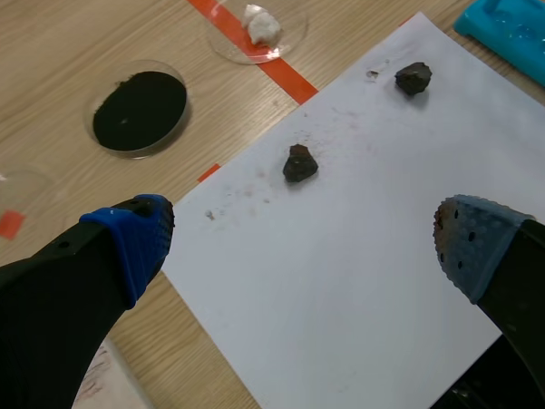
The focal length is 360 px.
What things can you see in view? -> I can see two dark rocks on white paper, a dish of black material, a clear dish with white lumps, orange tape, a bright blue object and two blue-tipped gripper fingers on a wooden surface.
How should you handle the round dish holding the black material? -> Keep it level to avoid spilling.
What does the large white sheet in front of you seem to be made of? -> Paper
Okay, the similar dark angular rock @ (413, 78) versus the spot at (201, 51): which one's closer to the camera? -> similar dark angular rock @ (413, 78)
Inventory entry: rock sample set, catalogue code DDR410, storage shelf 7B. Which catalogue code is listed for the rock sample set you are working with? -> The catalogue code listed for the rock sample set is DDR410.
